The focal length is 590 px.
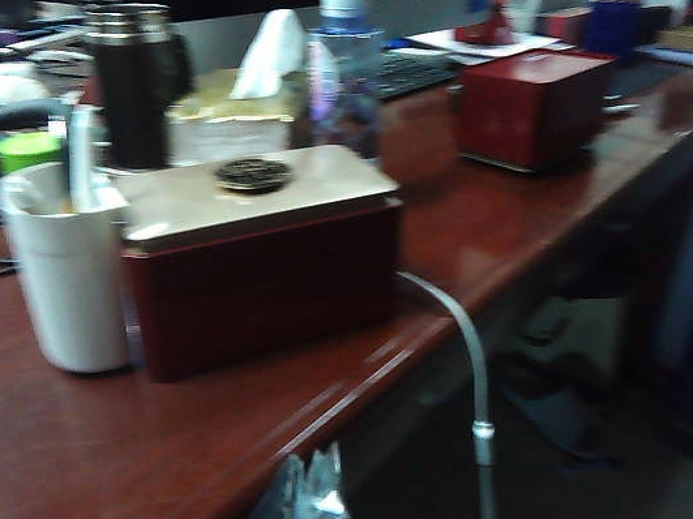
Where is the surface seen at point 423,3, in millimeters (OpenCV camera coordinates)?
(118, -392, 897)

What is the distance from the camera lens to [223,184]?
33.5 cm

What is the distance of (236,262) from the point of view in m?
0.316

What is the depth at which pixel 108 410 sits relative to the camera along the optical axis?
0.315 meters

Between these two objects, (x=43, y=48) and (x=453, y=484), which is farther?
(x=453, y=484)

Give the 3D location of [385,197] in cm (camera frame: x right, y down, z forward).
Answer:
(2.3, -3.6, 34.0)

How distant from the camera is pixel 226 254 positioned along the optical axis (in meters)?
0.311

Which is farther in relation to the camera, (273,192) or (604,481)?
(604,481)

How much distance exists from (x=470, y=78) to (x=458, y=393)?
331 millimetres

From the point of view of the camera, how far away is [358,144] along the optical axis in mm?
484

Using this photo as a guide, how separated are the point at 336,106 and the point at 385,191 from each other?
15.5 cm

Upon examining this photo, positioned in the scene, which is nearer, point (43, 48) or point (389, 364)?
point (389, 364)

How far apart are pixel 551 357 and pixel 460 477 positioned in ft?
1.291

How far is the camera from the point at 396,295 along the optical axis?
375 millimetres

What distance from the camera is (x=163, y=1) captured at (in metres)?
0.636

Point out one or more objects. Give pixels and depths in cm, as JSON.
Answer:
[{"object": "dark red box", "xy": [262, 273], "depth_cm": 32.5}, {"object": "pen holder", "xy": [65, 273], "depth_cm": 30.6}]

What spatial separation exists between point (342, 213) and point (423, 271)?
123 mm

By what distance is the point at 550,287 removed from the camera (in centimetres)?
49.2
